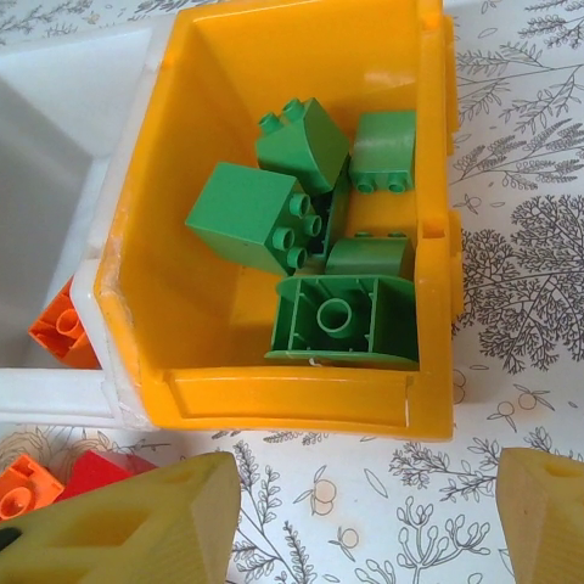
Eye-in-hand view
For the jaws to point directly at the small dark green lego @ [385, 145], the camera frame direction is up.
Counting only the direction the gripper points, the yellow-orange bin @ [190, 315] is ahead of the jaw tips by 10.9 cm.
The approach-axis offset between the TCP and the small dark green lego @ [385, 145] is 17.3 cm.
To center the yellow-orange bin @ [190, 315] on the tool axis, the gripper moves 7.3 cm to the left and 2.2 cm down.
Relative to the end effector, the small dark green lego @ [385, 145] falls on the right.
